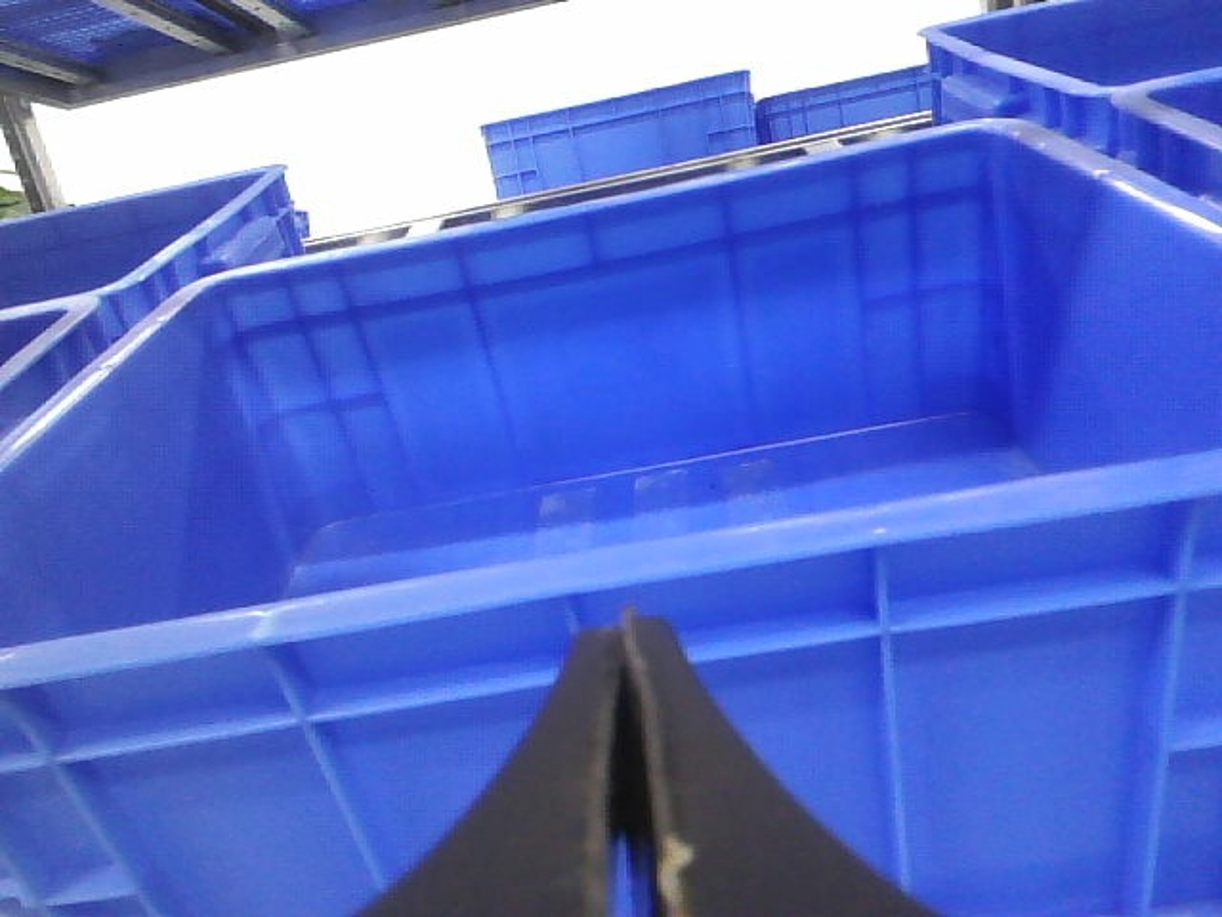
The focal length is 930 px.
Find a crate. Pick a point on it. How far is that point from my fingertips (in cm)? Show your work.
Where the fingertips would meet: pixel (623, 692), depth ≈ 11.7 cm
Crate: pixel (694, 119), depth ≈ 133.2 cm
Forward = object depth - fingertip depth = 133.2 - 11.7 = 121.5 cm
Right of the fingertips ≈ 10.7 cm
Down from the fingertips ≈ -48.5 cm
Straight-line distance = √(forward² + right² + down²) = √(121.5² + 10.7² + (-48.5)²) = 131.3 cm
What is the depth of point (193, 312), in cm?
46.4
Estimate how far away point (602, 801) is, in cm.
7.7
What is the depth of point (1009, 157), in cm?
42.9
